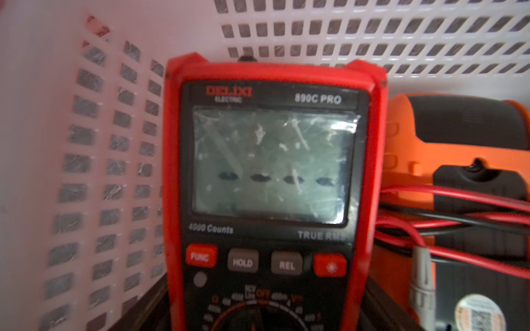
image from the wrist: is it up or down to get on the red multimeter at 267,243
up

